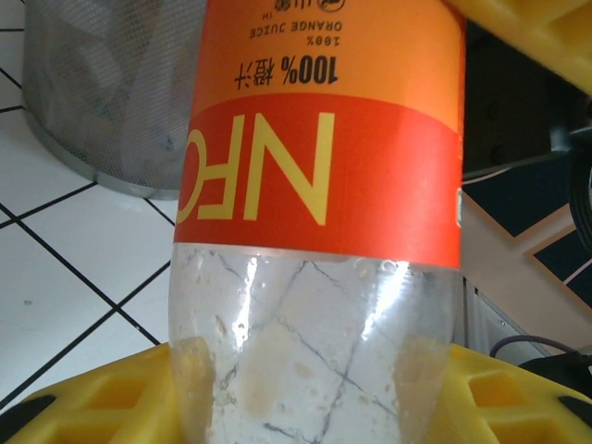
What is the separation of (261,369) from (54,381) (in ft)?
0.772

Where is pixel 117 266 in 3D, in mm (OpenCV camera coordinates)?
(-144, 35, 295)

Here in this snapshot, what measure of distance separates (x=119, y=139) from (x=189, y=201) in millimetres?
270

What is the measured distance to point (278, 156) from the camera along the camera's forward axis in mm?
57

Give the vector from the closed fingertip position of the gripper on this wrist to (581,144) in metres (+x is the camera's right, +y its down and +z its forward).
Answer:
(0.094, -0.060, 0.027)

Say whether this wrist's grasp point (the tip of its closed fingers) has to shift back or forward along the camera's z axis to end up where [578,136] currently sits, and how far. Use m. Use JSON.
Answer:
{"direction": "forward", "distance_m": 0.017}

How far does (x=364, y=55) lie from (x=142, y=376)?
70 millimetres

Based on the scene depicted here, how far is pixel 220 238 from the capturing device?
0.061 m

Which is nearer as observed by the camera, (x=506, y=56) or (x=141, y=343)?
(x=506, y=56)

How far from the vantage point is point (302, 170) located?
0.185 feet

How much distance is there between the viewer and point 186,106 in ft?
0.921

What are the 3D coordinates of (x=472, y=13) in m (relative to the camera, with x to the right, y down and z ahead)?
(0.031, -0.036, 0.063)

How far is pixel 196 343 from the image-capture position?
0.202 feet

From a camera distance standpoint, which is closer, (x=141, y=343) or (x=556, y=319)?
(x=141, y=343)

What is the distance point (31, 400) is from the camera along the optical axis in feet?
0.203

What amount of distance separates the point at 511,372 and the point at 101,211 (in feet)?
1.076

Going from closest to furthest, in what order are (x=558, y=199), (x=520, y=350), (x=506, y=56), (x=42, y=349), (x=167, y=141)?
(x=506, y=56)
(x=42, y=349)
(x=167, y=141)
(x=558, y=199)
(x=520, y=350)

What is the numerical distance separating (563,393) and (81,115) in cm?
33.2

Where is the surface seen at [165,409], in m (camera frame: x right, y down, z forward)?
(-0.022, 0.031, 0.061)

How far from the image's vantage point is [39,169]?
0.309 m

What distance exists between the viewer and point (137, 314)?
0.282m

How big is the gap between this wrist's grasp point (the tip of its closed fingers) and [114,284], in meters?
0.240

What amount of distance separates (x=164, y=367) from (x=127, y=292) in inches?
9.46

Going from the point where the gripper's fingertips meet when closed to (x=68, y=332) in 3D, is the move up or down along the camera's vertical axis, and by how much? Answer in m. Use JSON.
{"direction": "down", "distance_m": 0.040}

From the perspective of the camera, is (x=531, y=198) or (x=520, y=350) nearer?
(x=531, y=198)

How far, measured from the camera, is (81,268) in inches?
10.98

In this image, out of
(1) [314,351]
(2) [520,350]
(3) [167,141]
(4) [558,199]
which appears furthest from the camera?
(2) [520,350]
